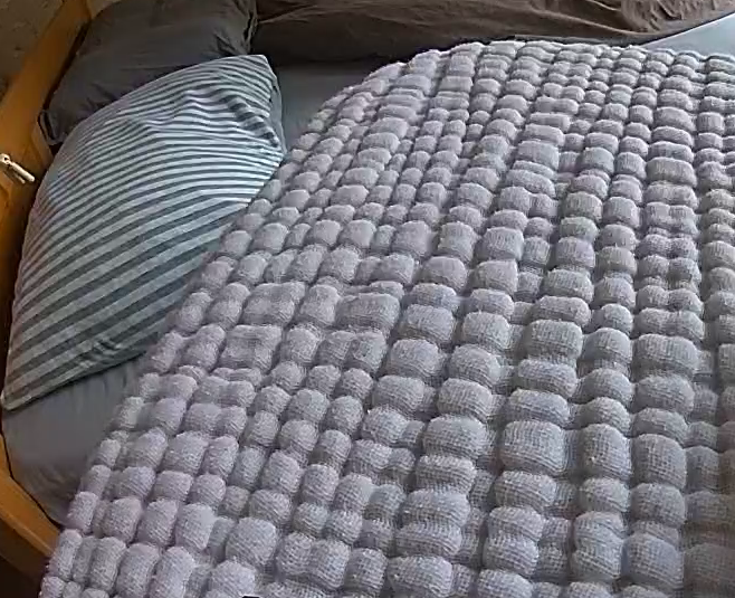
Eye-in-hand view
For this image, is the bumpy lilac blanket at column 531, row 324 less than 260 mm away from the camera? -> yes
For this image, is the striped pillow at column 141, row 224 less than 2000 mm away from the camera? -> yes
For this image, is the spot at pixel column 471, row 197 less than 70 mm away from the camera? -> no
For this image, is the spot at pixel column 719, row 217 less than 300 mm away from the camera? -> yes
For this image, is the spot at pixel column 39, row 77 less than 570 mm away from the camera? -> no
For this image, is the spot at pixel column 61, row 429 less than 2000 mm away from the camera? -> yes
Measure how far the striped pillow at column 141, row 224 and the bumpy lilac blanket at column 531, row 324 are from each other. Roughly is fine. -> 680 mm
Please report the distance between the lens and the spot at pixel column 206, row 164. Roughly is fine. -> 811 mm
